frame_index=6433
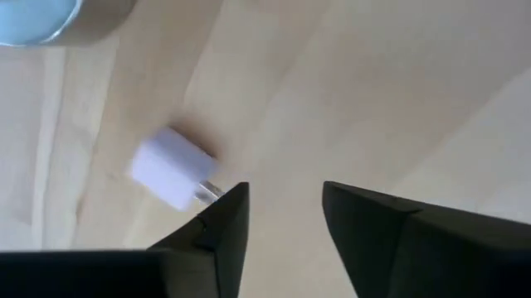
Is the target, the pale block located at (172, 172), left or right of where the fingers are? left
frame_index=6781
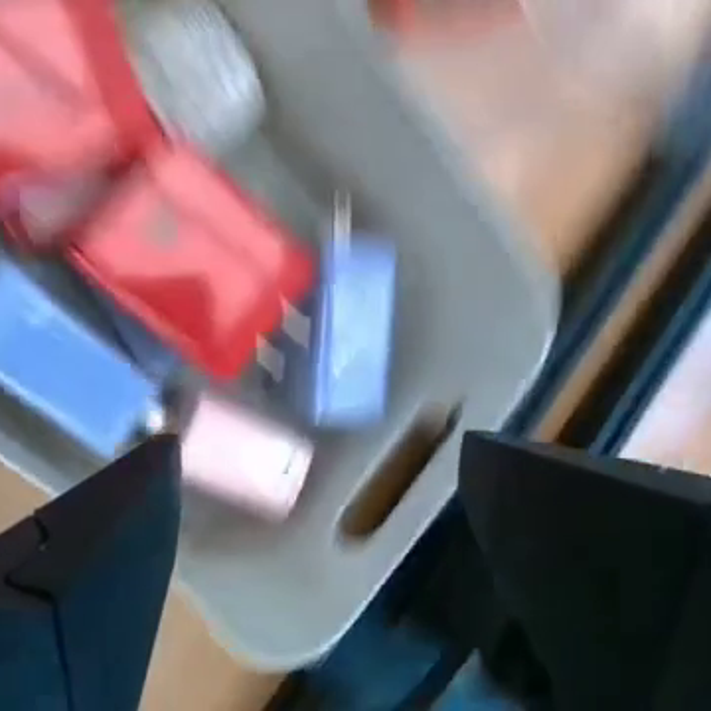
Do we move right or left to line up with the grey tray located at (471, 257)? right
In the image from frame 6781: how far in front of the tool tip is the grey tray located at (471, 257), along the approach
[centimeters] ~10.3 cm
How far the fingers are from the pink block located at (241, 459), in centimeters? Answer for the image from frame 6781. ~8.9 cm
